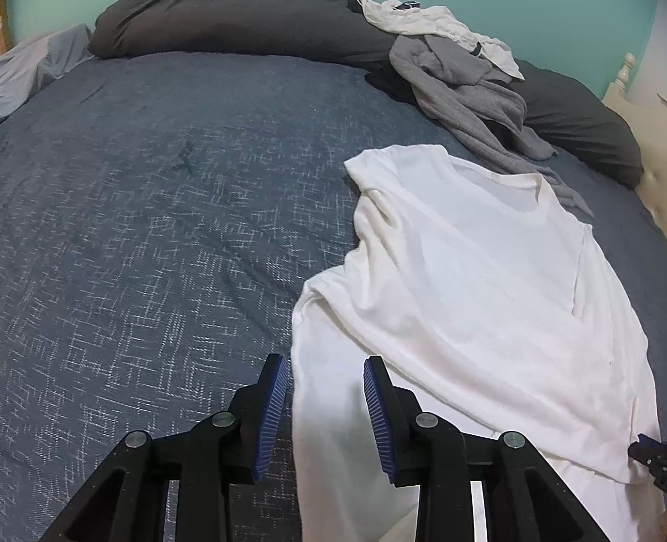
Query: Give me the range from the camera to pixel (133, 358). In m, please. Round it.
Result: 0.13 metres.
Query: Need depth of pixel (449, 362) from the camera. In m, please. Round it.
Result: 0.17 metres.
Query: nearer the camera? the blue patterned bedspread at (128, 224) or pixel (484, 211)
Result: The blue patterned bedspread at (128, 224).
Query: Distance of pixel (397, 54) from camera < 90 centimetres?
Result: Yes.
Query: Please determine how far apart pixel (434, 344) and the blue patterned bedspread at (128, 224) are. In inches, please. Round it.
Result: 9 inches.
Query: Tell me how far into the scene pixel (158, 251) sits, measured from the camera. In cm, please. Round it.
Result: 18 centimetres.
